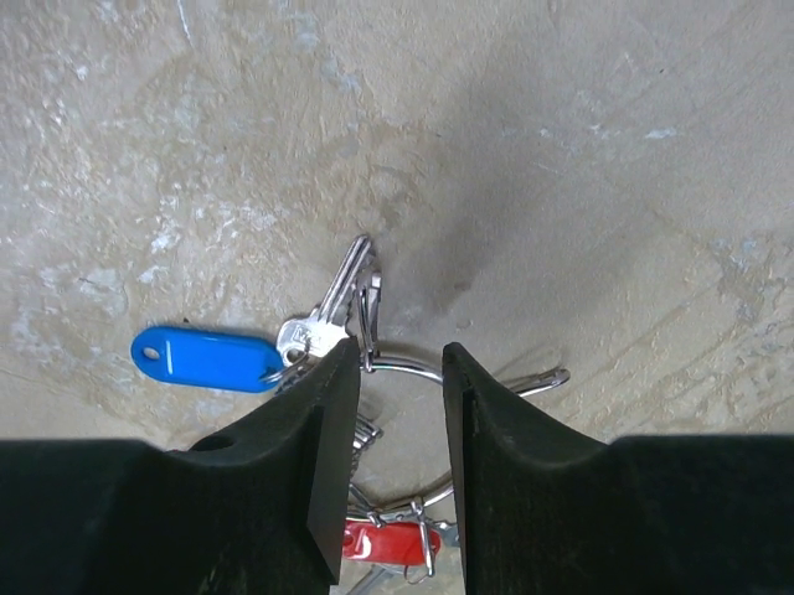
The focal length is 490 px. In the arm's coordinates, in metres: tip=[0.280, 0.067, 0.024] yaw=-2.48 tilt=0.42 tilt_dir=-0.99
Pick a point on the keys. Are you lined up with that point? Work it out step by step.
Keys: pixel (325, 316)
Spot straight below the gripper: (400, 330)
Gap right in the image ≈ -0.024 m
Gap up in the image ≈ 0.007 m
Image right, in the arm's axes = (cos(yaw), sin(yaw)) = (cos(-2.48), sin(-2.48)) = (-0.789, -0.614)
Image up, in the arm's axes = (-sin(yaw), cos(yaw)) = (0.614, -0.789)
Move = gap right × image right + gap up × image up = -0.024 × (-0.789, -0.614) + 0.007 × (0.614, -0.789) = (0.023, 0.009) m
Target = tip + move = (0.280, 0.067) + (0.023, 0.009) = (0.303, 0.076) m
Distance to move = √(0.023² + 0.009²) = 0.025 m
Lined up (within 0.02 m)? 0.025 ≥ 0.02, so no
